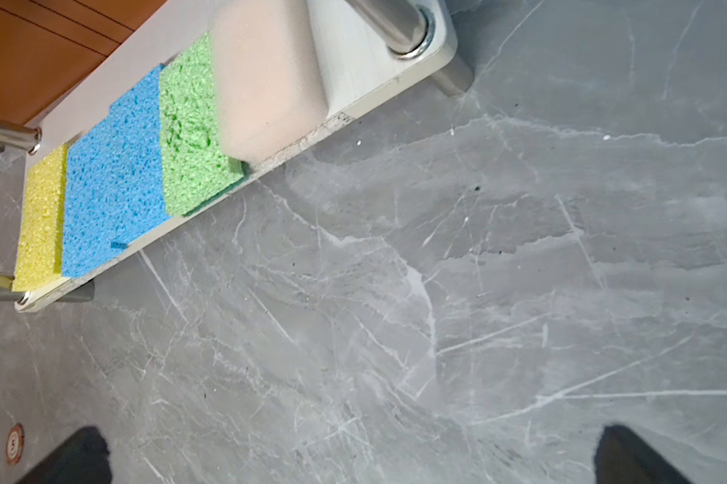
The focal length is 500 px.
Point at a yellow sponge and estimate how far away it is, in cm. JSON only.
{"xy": [40, 230], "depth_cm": 46.6}
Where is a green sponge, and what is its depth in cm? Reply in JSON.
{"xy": [202, 172], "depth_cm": 33.3}
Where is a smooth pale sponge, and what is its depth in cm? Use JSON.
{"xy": [271, 98], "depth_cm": 30.0}
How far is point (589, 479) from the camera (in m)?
0.238
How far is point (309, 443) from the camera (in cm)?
33.6
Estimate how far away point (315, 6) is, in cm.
33.1
